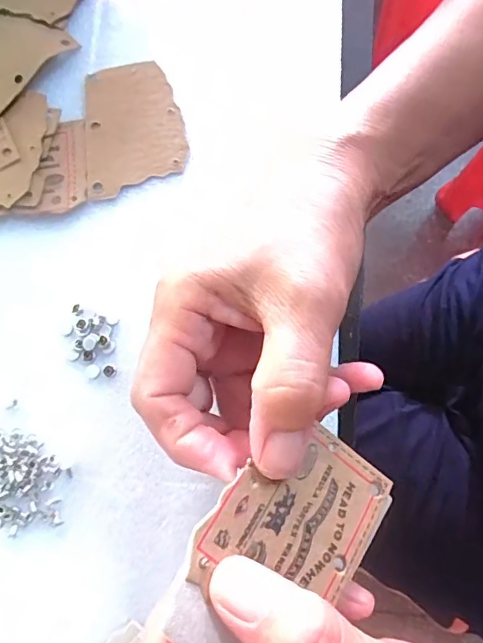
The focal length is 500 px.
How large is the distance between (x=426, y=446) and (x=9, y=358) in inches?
11.81

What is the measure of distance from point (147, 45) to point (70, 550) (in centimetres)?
27.3

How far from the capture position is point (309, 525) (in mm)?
174

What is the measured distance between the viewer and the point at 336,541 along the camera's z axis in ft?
0.58

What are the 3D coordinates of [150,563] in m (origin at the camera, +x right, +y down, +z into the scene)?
(-0.043, 0.113, 0.235)

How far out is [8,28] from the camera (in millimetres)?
295

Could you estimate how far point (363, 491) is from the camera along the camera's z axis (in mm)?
185

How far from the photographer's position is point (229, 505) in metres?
0.16

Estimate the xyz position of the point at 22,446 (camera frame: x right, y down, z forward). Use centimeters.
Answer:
(-10.9, 6.2, 25.1)

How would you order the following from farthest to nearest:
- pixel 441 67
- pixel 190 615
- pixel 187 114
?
pixel 187 114
pixel 441 67
pixel 190 615

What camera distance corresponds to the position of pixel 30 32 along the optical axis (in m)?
0.29

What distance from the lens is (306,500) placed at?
17.6 centimetres

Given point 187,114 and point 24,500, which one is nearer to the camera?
point 24,500

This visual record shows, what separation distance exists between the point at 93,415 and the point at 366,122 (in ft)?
0.60

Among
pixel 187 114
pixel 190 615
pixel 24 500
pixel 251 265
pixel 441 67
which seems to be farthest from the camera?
pixel 187 114

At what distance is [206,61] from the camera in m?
0.28

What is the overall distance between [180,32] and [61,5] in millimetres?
74

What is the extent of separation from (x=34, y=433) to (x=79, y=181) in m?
0.14

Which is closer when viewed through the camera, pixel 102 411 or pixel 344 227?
pixel 344 227

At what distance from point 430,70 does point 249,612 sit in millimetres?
211

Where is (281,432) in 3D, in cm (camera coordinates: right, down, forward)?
(1.3, 3.6, 16.3)

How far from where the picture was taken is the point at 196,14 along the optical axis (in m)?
0.29

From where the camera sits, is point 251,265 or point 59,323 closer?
point 251,265
